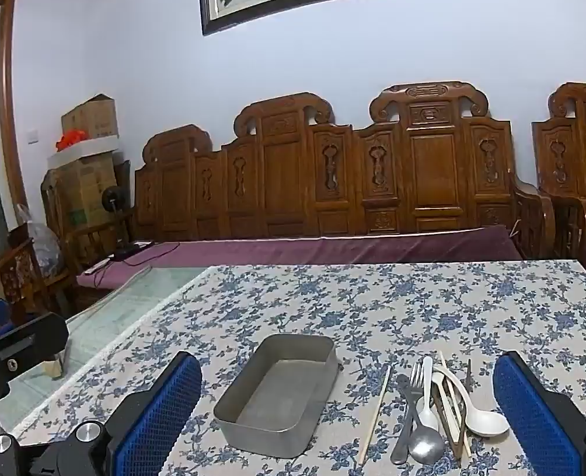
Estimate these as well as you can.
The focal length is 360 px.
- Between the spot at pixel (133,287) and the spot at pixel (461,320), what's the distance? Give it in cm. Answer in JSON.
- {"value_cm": 97}
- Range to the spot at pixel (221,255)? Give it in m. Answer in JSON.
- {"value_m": 1.63}
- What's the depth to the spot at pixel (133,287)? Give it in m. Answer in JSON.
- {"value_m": 1.09}
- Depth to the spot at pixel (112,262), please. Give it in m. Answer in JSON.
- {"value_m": 1.78}
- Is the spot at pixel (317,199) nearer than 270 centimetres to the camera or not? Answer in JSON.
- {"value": true}
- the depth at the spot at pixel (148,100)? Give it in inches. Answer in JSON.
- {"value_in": 80}
